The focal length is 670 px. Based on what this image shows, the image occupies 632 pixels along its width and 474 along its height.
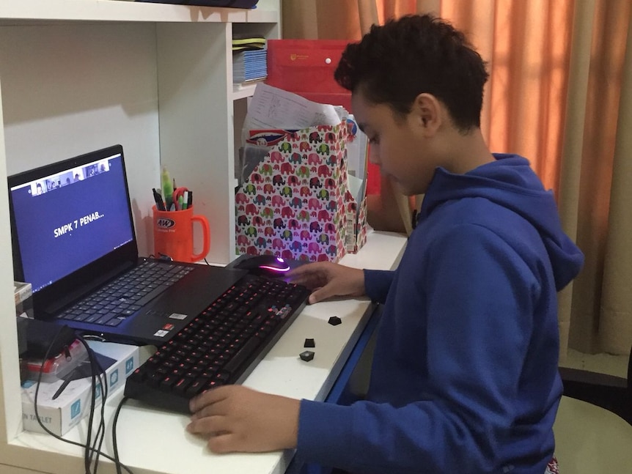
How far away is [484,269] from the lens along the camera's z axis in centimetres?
80

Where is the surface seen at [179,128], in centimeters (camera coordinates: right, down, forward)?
(-31, -24, 150)

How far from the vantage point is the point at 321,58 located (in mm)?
1668

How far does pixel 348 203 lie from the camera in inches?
61.1

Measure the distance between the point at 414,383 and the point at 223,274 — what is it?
0.47 meters

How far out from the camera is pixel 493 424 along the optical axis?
786 mm

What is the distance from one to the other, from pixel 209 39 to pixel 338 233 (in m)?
0.50

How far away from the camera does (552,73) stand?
1.71 meters

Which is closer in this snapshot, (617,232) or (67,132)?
(67,132)

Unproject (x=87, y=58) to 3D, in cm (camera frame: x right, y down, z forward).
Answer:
(-44, -34, 128)

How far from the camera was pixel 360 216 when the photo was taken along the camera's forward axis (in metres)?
1.60

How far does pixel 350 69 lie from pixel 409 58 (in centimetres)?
11

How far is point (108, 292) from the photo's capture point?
1.18m

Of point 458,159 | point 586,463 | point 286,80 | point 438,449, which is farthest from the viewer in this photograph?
point 286,80

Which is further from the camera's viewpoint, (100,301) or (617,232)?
(617,232)

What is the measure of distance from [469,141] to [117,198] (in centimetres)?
69

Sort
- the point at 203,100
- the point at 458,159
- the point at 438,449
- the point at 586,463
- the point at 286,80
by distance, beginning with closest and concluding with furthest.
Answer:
the point at 438,449 → the point at 458,159 → the point at 586,463 → the point at 203,100 → the point at 286,80

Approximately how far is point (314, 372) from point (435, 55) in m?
0.50

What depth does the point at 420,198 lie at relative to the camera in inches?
72.2

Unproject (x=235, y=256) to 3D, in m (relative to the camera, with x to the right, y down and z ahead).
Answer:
(-0.18, 0.04, 1.53)

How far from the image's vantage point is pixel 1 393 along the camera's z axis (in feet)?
2.54

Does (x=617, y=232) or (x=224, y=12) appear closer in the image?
(x=224, y=12)

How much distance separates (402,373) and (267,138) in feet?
2.24
